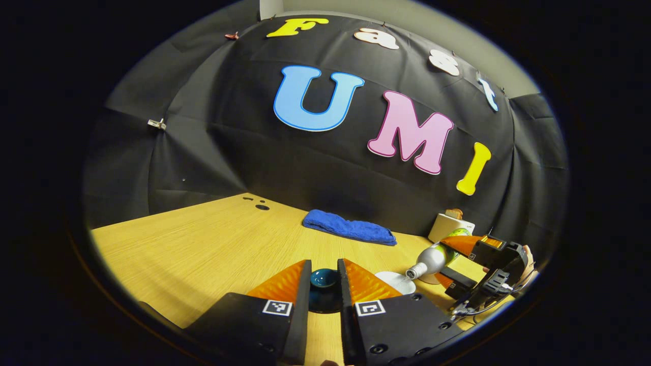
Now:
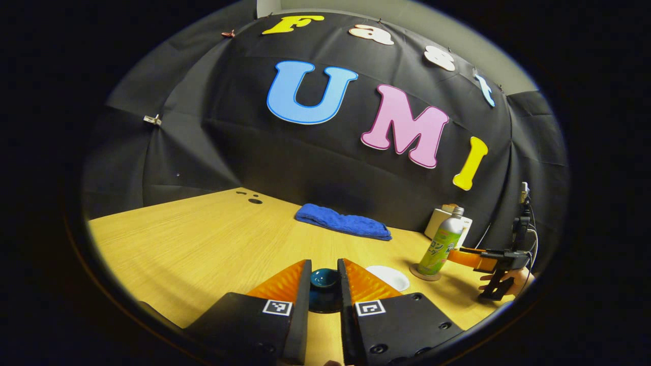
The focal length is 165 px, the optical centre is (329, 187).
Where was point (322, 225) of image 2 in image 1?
[329, 232]
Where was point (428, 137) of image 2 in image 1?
[433, 144]
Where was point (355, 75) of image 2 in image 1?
[361, 81]
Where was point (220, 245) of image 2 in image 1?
[234, 254]
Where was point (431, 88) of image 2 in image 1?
[436, 93]
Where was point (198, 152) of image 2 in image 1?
[204, 157]
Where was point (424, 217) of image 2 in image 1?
[428, 222]
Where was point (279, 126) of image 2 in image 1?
[286, 133]
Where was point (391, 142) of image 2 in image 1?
[397, 149]
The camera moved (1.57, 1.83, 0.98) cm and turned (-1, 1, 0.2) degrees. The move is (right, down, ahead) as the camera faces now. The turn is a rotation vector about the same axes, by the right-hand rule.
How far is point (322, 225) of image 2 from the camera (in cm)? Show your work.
In image 1: (329, 232)
Lens distortion: too large to triangulate
Estimated depth ≈ 53.2 cm
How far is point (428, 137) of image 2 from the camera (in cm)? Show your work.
In image 1: (433, 144)
Lens distortion: too large to triangulate
Estimated depth ≈ 61.2 cm
